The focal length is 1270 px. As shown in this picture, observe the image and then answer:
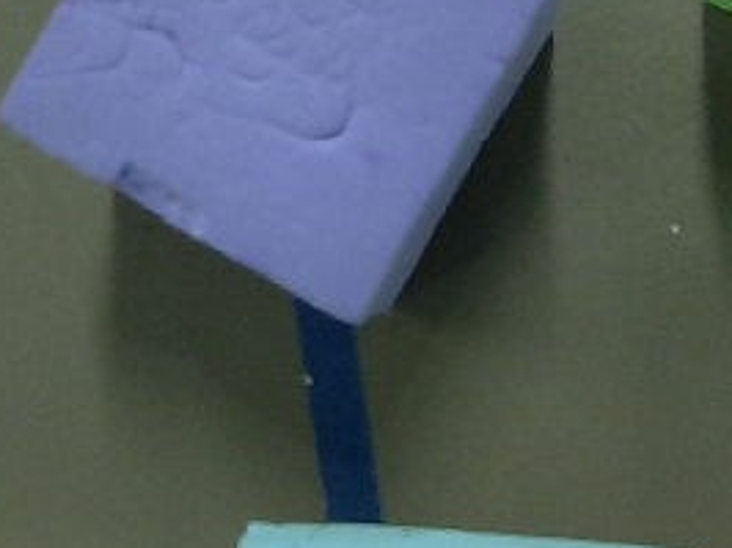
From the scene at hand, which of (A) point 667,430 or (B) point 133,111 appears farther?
(A) point 667,430

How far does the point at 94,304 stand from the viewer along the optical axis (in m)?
0.231

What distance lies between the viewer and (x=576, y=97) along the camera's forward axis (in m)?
0.224

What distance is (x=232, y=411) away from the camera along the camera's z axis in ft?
0.752

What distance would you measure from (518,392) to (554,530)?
24mm

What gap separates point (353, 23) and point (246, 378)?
82 mm

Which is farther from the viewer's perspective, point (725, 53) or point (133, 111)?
point (725, 53)

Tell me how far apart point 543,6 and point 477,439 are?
85 mm

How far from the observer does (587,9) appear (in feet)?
0.733

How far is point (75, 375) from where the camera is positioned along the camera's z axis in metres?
0.232

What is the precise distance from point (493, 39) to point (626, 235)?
0.219 ft

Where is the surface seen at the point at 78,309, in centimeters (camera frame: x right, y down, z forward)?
(-5.2, 0.6, 23.2)

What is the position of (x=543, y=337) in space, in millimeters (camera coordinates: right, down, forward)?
(31, 11, 224)

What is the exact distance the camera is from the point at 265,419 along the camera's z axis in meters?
0.229

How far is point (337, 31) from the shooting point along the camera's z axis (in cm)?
17.0

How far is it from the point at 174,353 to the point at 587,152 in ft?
0.269

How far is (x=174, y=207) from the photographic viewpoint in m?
0.173

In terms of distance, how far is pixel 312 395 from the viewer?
8.97 inches

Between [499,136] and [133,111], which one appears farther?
[499,136]

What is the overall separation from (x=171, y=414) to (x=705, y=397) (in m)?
0.094

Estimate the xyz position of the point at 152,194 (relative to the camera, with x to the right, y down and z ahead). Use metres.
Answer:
(-0.029, -0.011, 0.173)
